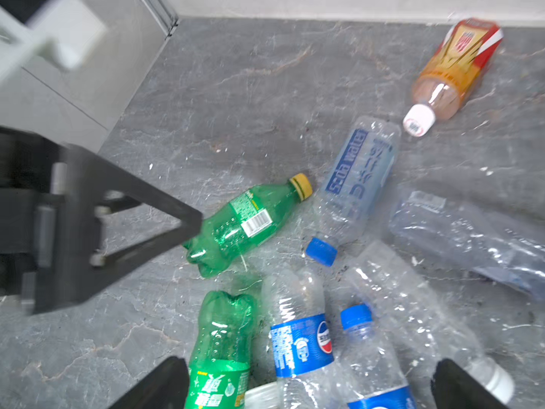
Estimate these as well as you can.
Sideways, where's the white cap at (418, 120) compared to the fingertips?
right 126 mm

Sideways adjustment for the Pepsi bottle at (383, 406)?
right 59 mm

The orange-labelled bottle at (443, 85): offset from the fingertips, in the hand frame?
right 150 mm, then up 88 mm, then forward 249 mm

